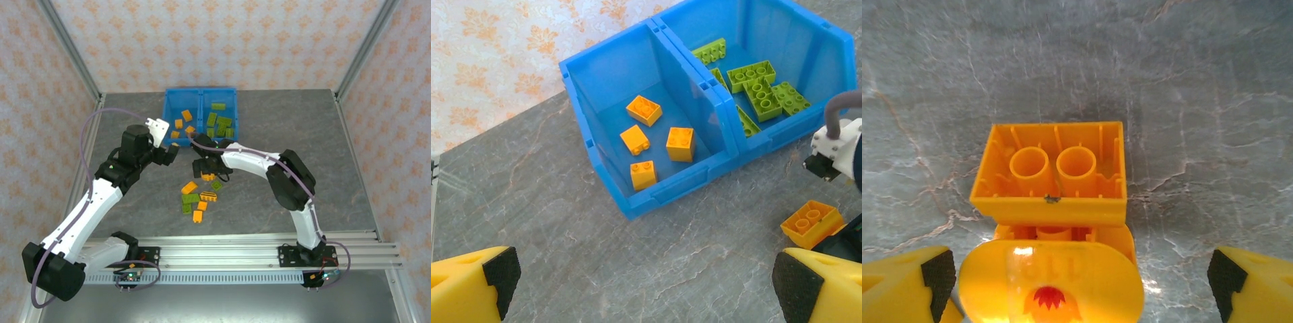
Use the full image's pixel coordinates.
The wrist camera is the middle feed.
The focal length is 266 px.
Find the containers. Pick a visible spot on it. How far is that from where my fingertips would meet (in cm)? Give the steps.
Where the fingertips would meet: at (646, 259), depth: about 9.4 cm
Containers: at (577, 67), depth: about 39.3 cm
Ahead = object depth - fingertip depth = 39.3 - 9.4 = 29.9 cm
Right of the fingertips: about -10.0 cm
Down from the fingertips: about -17.5 cm
Total distance = sqrt(ahead^2 + right^2 + down^2) = sqrt(29.9^2 + (-10.0)^2 + (-17.5)^2) = 36.1 cm
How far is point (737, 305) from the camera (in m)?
0.28
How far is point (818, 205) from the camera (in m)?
0.29
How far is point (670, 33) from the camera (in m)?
0.35
